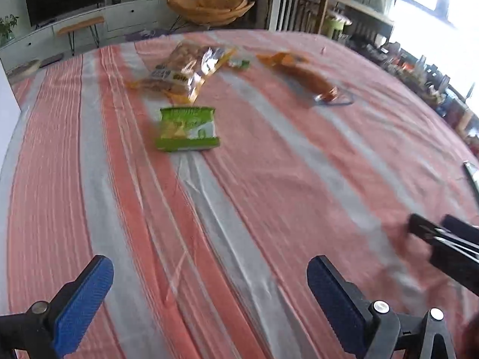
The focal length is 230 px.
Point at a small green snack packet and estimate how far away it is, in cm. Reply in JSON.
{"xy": [188, 128], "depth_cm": 20.5}
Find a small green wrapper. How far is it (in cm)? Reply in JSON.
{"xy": [240, 64], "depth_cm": 32.4}
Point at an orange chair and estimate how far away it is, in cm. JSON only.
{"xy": [211, 3], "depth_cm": 155.6}
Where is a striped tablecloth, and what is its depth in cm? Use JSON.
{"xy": [262, 195], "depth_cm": 17.5}
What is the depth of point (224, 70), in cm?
30.6
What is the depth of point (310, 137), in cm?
22.1
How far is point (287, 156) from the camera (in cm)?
20.2
